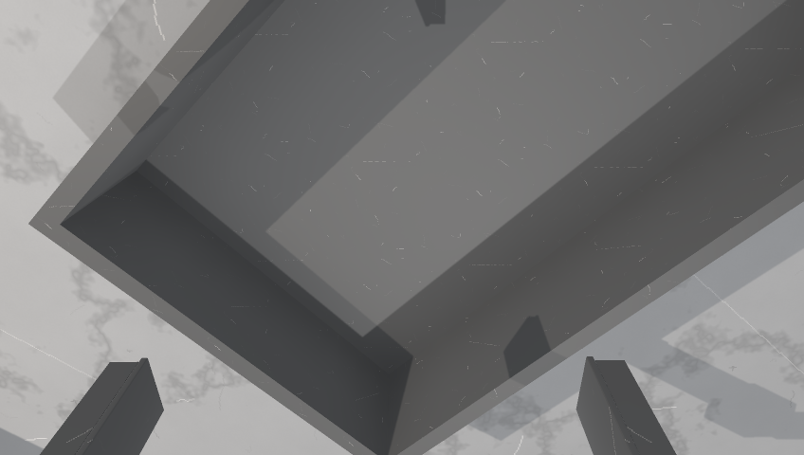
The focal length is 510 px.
camera range to the spot at 75,153 (cm):
23.4
remaining fingertip advance to the bin @ 434,189 (cm):
13.5
the bin @ 434,189 offset left or right of the fingertips (cm; count right as positive):
+2.2
